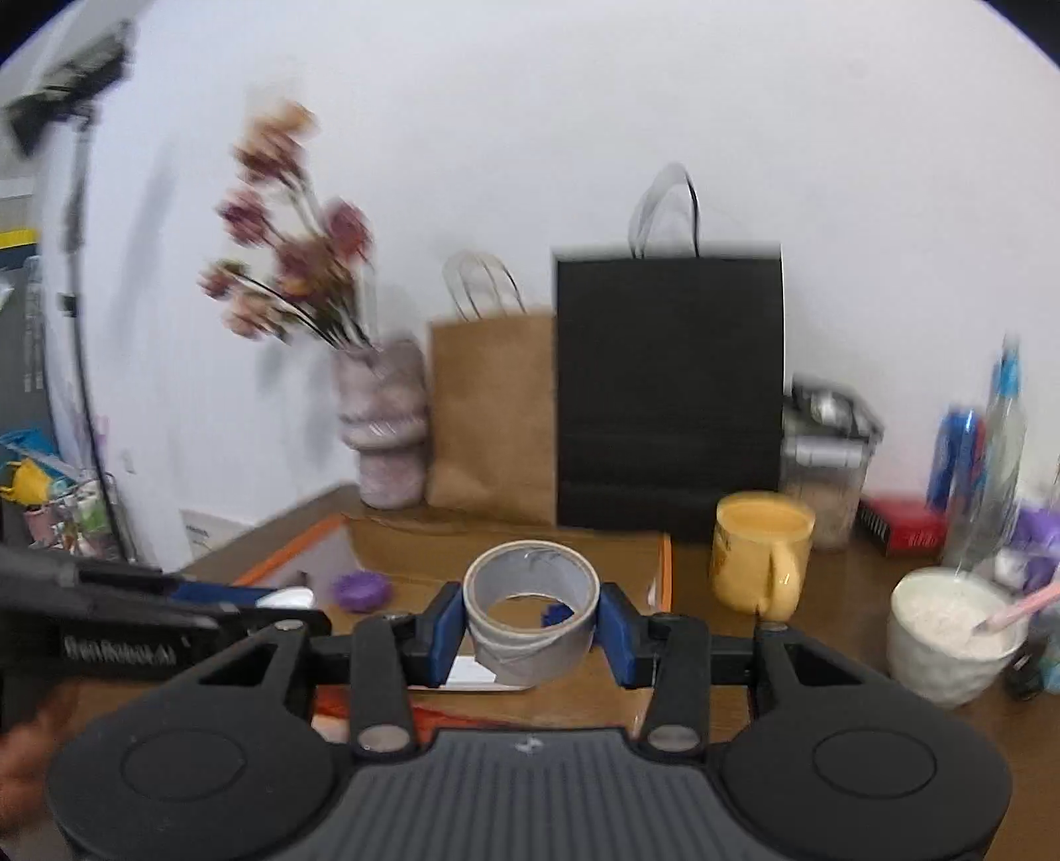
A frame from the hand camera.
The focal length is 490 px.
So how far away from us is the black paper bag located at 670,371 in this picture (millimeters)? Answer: 487 millimeters
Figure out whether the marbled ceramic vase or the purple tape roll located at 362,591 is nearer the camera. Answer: the purple tape roll
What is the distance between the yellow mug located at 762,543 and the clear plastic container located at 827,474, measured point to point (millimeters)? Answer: 161 millimeters
